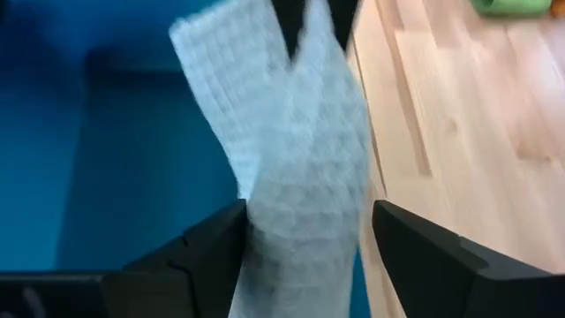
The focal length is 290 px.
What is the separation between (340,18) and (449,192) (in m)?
0.20

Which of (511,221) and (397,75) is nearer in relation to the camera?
(511,221)

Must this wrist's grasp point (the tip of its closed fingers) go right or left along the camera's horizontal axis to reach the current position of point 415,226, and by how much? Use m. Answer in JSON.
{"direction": "right", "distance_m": 0.026}

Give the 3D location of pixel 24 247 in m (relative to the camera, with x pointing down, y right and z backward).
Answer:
(0.048, -0.146, -0.159)

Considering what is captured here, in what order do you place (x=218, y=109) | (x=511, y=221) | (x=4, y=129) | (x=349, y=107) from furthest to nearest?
(x=511, y=221) → (x=4, y=129) → (x=218, y=109) → (x=349, y=107)

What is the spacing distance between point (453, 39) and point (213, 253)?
1.091 ft

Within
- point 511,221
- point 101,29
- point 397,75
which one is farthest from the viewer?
point 397,75

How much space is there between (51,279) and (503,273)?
7.5cm

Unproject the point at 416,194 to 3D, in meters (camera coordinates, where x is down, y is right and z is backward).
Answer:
(0.026, 0.104, -0.226)

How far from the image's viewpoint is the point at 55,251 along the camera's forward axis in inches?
6.90

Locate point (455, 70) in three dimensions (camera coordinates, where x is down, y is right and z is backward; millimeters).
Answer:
(-91, 169, -280)

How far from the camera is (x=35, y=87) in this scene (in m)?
0.18

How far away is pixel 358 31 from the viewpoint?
28.1cm

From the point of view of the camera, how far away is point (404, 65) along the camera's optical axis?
0.894ft

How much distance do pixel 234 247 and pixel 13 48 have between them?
0.19 metres

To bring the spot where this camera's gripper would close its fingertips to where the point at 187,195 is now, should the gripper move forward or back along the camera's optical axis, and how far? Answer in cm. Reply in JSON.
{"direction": "forward", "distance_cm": 9.0}

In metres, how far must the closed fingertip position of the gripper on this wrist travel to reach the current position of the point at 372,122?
0.16

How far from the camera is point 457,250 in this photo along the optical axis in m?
0.07

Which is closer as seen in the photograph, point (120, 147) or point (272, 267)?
point (272, 267)

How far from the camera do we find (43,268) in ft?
0.56

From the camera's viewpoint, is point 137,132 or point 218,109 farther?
point 137,132

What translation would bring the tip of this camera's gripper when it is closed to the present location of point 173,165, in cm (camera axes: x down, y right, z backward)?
(-1.7, -9.0, -9.6)

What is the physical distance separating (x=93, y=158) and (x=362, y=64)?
0.770ft

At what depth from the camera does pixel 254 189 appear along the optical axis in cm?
9.4

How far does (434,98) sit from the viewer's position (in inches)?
10.37

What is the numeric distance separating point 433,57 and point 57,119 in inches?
12.71

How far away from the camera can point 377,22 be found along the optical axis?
28.8 centimetres
